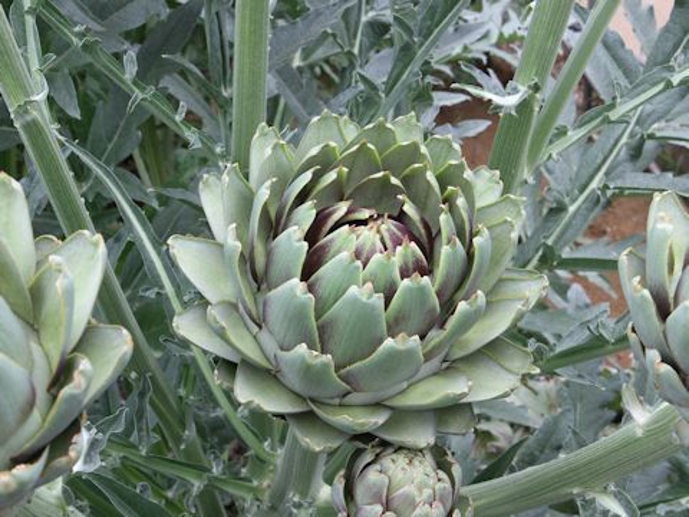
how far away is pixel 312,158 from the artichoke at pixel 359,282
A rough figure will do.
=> 5 cm
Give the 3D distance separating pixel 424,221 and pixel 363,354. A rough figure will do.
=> 6 cm
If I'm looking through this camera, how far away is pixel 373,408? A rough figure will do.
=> 51 cm
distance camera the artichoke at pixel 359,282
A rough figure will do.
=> 50 cm
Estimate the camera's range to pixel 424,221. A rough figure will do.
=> 53 cm
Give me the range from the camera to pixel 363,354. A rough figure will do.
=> 50 cm
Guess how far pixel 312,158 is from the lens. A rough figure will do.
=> 53 cm
